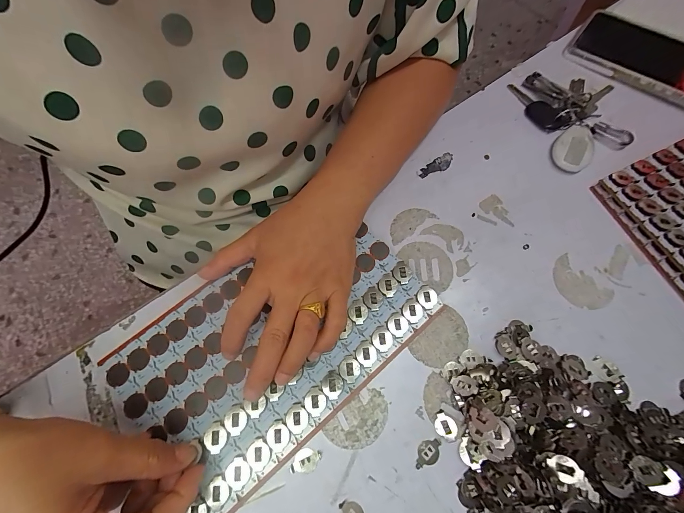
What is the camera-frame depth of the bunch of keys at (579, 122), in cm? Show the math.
Edge pixels: (535, 71), (584, 168)
Actual size across the view ~ 12.1 cm
Size in pixels = sqrt((584 - 535)**2 + (168 - 71)**2) = 109 px
Focal length ~ 310 px
Depth = focal length * actual size / size in pixels = 310 * 12.1 / 109 = 34.4 cm
